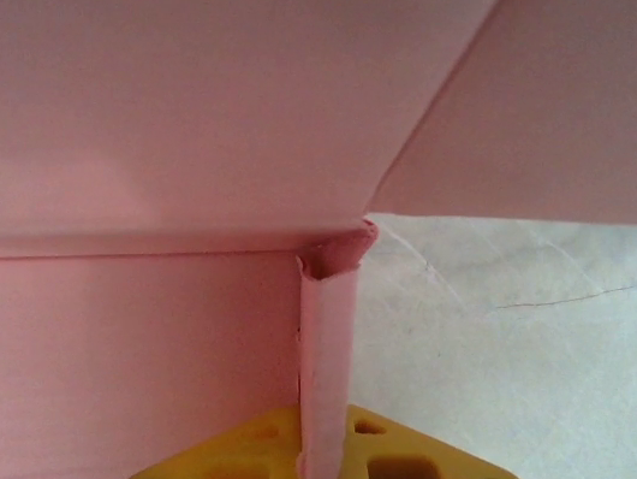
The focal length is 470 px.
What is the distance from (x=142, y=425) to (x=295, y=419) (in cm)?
3.5

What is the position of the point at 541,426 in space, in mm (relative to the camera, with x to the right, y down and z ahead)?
(56, 47, 117)

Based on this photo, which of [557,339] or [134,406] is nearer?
[134,406]

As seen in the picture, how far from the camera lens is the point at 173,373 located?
95 millimetres

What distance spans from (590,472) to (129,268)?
12.5cm

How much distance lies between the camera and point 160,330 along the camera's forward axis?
0.309 feet

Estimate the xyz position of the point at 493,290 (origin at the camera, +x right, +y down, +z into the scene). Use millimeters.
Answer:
(41, 12, 111)

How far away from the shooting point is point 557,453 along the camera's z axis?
0.388 feet

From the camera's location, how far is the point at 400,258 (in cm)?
10.4

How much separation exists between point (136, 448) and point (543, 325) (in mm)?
97

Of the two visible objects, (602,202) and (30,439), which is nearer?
(30,439)

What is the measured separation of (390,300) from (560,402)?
0.054 meters

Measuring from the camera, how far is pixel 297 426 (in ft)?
0.264

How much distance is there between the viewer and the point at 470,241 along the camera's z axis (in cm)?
10.8

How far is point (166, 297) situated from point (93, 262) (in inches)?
0.64

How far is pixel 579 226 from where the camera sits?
0.115 metres

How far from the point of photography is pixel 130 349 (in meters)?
0.093

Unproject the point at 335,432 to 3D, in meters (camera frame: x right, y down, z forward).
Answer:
(0.003, 0.032, 0.076)

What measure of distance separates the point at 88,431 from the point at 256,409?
34 millimetres

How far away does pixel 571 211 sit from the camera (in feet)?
0.370
